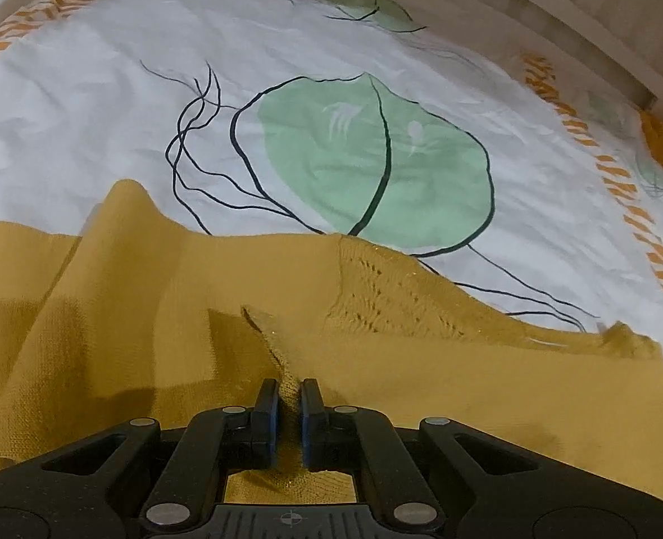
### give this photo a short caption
gripper pinching yellow fabric on a bed

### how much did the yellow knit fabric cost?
the photo doesn't show a price, so i can't tell what it cost.

### Please compare the white printed bedsheet @ (x=70, y=104) and the mustard-yellow knit garment @ (x=81, y=313) and say which is nearer to the camera. Answer in JSON.
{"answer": "mustard-yellow knit garment"}

### what's the gap in depth from pixel (x=107, y=333) to pixel (x=461, y=327)
(in inches) Answer in JSON.
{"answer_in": 3.5}

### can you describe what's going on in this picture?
a black two-fingered gripper is pinching a fold of mustard-yellow knit fabric. the fabric is spread over a white sheet printed with green shapes, black lines and orange stripes.

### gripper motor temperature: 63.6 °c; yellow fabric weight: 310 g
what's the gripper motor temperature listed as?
63.6 °c

